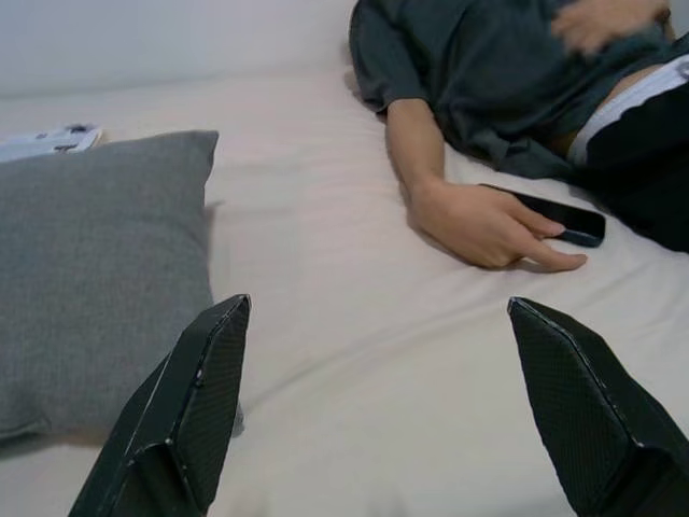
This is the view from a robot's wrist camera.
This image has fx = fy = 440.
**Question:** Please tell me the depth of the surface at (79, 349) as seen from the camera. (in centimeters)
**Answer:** I'd say 26.8 cm.

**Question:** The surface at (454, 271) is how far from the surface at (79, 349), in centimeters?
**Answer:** roughly 32.4 cm

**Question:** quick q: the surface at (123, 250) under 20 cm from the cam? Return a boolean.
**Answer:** False

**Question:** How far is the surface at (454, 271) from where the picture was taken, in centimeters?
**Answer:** Around 43.9 cm.

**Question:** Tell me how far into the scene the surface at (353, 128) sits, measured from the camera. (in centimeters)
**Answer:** Approximately 68.1 cm.

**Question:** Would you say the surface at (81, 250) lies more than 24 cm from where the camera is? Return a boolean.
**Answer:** True

